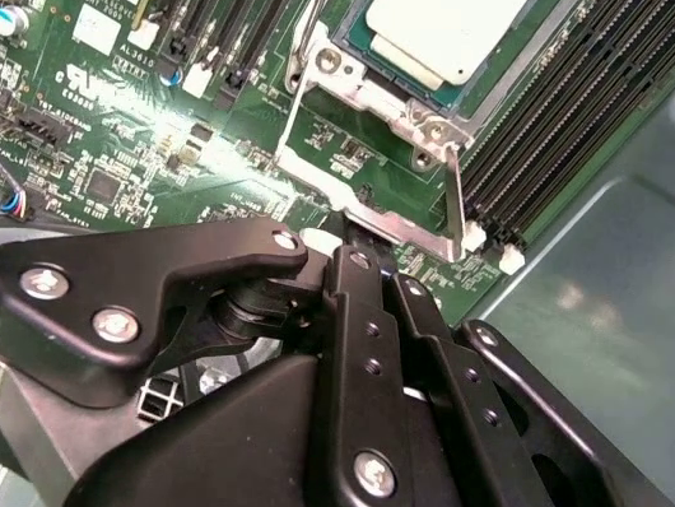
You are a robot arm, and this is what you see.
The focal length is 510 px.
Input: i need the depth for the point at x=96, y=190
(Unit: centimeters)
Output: 19.2 cm
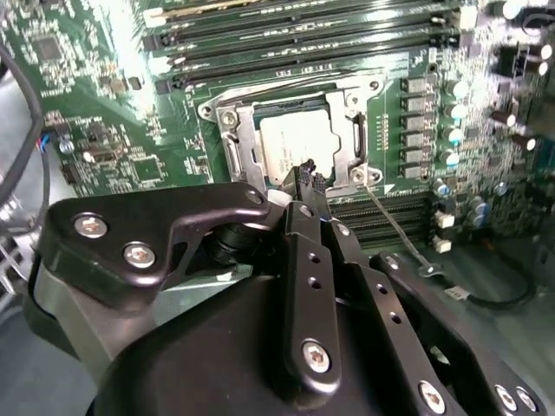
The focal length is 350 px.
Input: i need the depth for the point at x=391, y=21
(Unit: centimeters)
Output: 17.2 cm
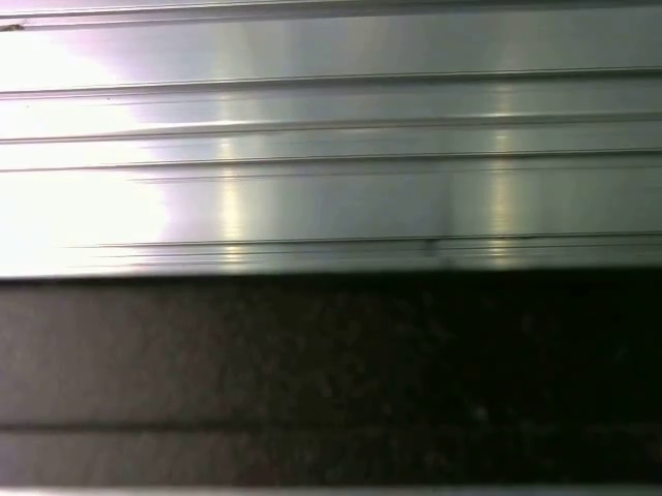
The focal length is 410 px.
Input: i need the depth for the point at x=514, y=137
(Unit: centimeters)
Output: 21.0 cm
